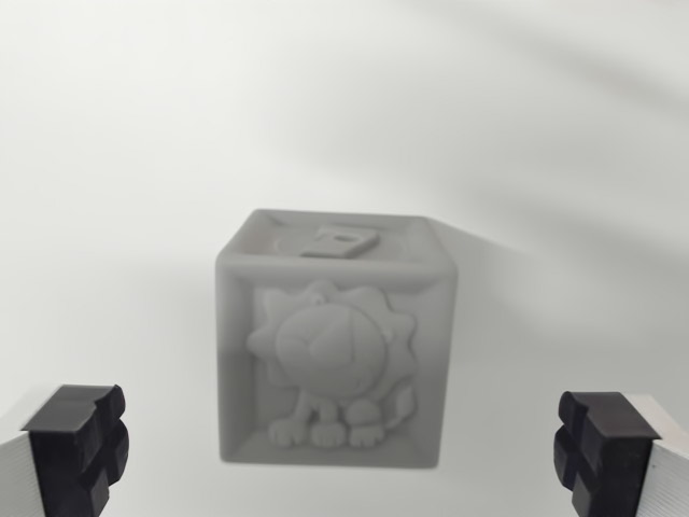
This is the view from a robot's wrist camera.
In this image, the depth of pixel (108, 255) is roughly 172 millimeters.
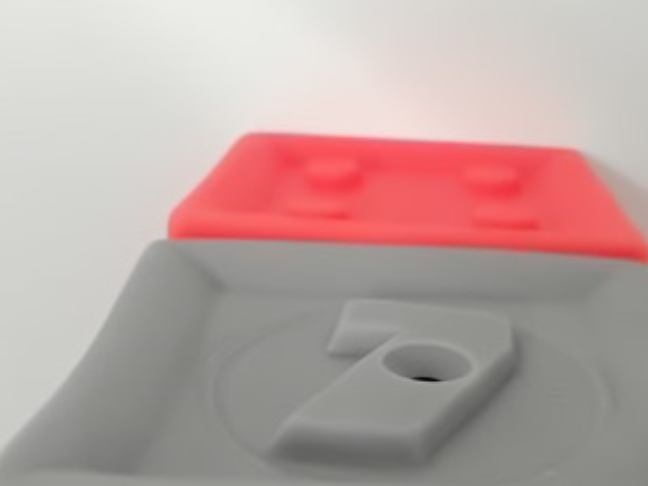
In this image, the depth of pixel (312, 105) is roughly 160 millimeters.
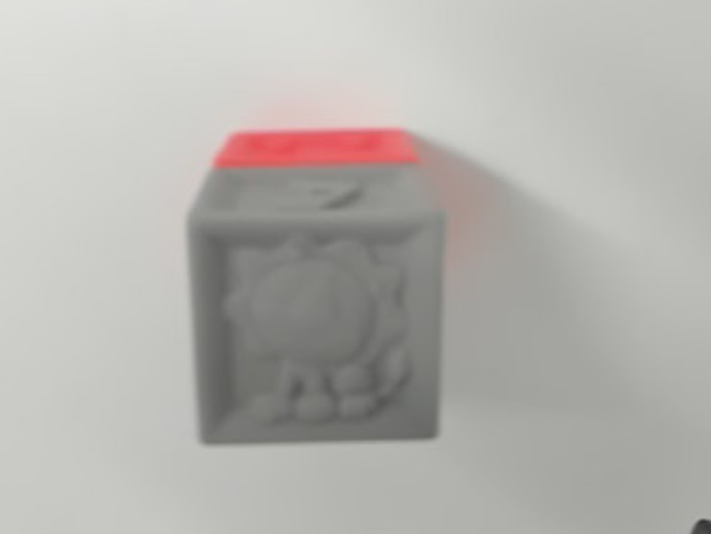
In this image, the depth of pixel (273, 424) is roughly 214 millimeters.
